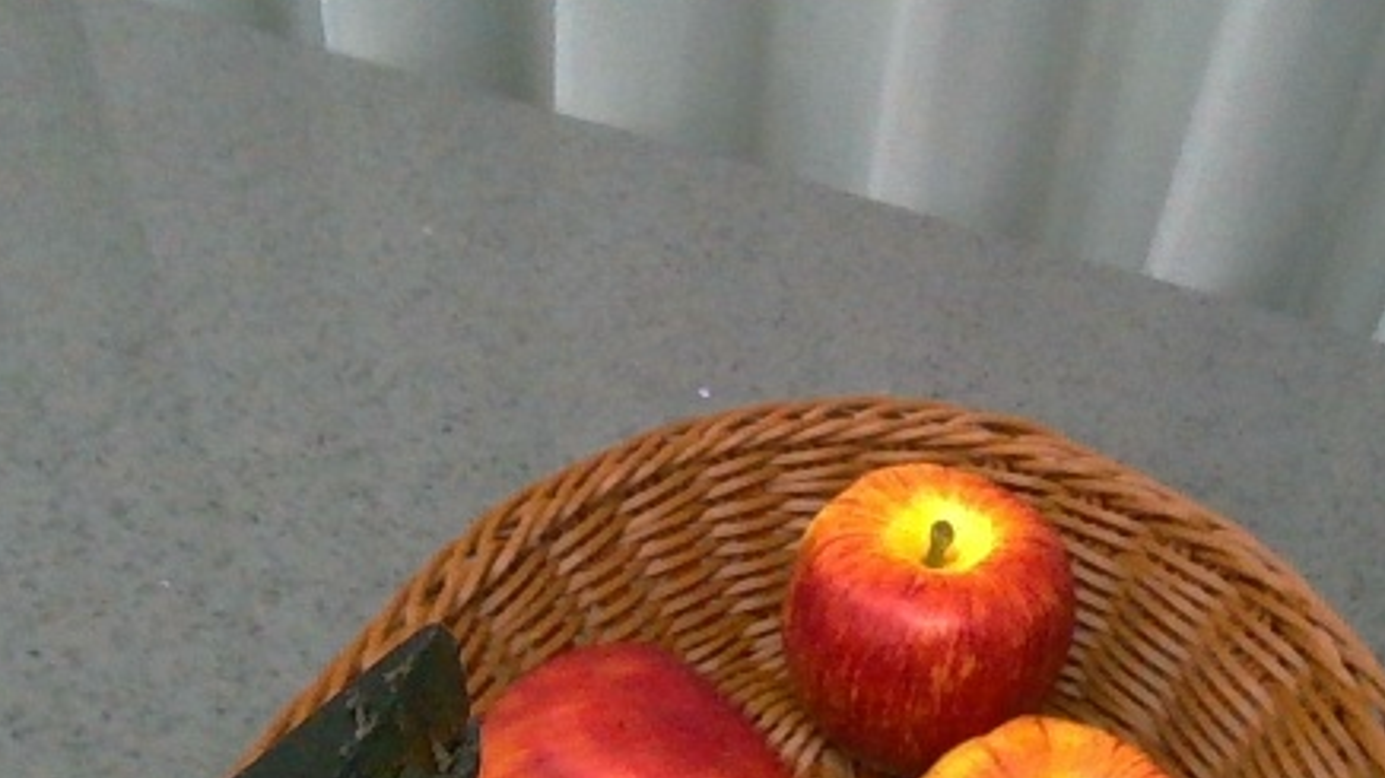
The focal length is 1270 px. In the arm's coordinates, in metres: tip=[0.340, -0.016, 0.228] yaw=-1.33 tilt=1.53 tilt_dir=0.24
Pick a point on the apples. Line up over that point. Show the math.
Apples: at (929, 608)
Going straight down, the gripper lands: below the image
Gap right in the image ≈ 0.024 m
Gap up in the image ≈ 0.138 m
Image right, in the arm's axes = (cos(yaw), sin(yaw)) = (cos(-1.33), sin(-1.33)) = (0.238, -0.971)
Image up, in the arm's axes = (-sin(yaw), cos(yaw)) = (0.971, 0.238)
Move = gap right * image right + gap up * image up = 0.024 * (0.238, -0.971) + 0.138 * (0.971, 0.238) = (0.140, 0.010) m
Target = tip + move = (0.340, -0.016) + (0.140, 0.010) = (0.480, -0.006) m
Distance to move = sqrt(0.140^2 + 0.010^2) = 0.140 m
Already lined up (within 0.02 m)? 0.140 >= 0.02, so no
